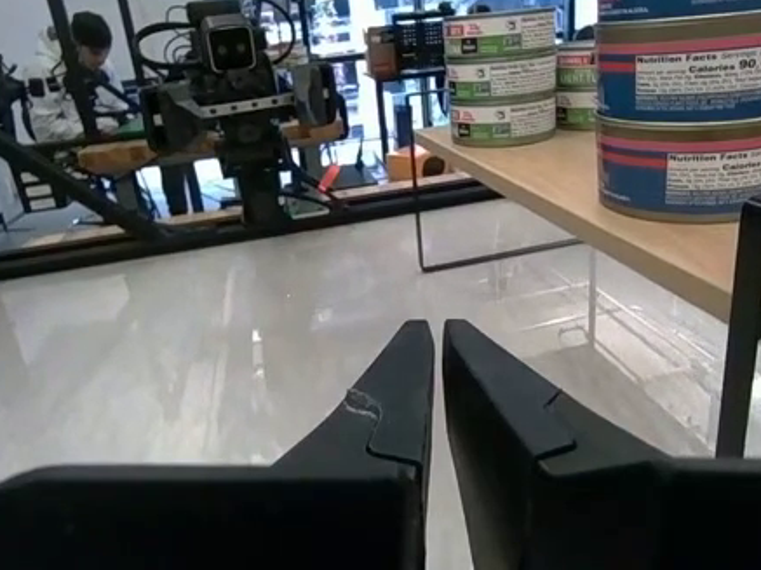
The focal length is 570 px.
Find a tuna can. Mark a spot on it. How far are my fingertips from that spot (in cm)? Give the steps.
Where the fingertips would meet: at (448, 354), depth: about 10.9 cm
Tuna can: at (706, 67), depth: about 23.0 cm
Forward = object depth - fingertip depth = 23.0 - 10.9 = 12.1 cm
Right of the fingertips: about 11.7 cm
Down from the fingertips: about -9.6 cm
Straight-line distance = sqrt(forward^2 + right^2 + down^2) = sqrt(12.1^2 + 11.7^2 + (-9.6)^2) = 19.4 cm
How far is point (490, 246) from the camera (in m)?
0.645
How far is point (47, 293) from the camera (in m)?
0.658
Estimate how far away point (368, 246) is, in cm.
68.7
